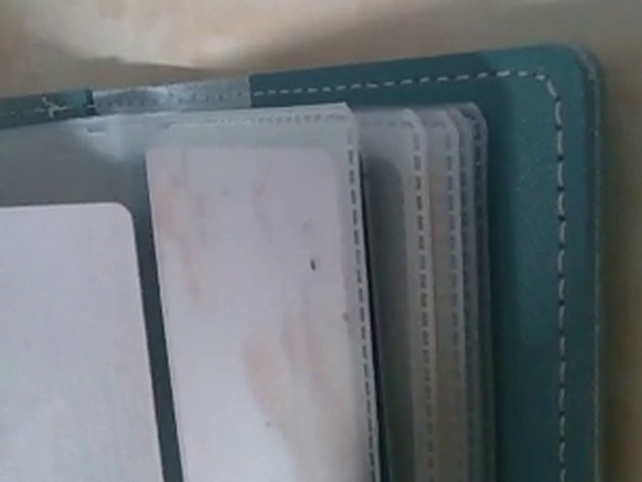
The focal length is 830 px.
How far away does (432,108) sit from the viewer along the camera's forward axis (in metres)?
0.09

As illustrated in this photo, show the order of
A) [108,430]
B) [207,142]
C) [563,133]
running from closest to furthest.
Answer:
[563,133] → [207,142] → [108,430]

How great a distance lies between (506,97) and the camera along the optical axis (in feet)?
0.29

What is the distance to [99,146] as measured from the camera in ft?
0.46

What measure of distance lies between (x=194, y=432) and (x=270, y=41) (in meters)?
0.06

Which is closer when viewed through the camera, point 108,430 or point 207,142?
point 207,142

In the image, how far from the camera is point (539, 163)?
0.09 meters

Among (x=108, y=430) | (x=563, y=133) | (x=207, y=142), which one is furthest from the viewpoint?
(x=108, y=430)

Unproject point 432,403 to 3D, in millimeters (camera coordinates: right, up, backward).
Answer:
(12, -18, -91)

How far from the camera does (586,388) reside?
8.8 cm

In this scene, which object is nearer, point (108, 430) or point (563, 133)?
point (563, 133)

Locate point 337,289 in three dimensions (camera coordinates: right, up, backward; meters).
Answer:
(0.002, -0.005, -0.093)

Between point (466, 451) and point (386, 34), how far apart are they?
0.05 metres

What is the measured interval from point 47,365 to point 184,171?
4.6cm

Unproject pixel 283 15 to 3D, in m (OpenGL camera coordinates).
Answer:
(-0.005, 0.033, -0.121)

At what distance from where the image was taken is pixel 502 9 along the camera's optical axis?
94 millimetres

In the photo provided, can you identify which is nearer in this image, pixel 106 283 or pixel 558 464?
pixel 558 464

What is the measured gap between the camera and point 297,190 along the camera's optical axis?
0.315 ft

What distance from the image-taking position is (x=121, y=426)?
13.6 cm

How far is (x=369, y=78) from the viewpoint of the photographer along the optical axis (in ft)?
0.34

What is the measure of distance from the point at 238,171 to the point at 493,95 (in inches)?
1.34

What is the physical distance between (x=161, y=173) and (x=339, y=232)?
41 mm

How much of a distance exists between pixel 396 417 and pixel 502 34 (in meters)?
0.04
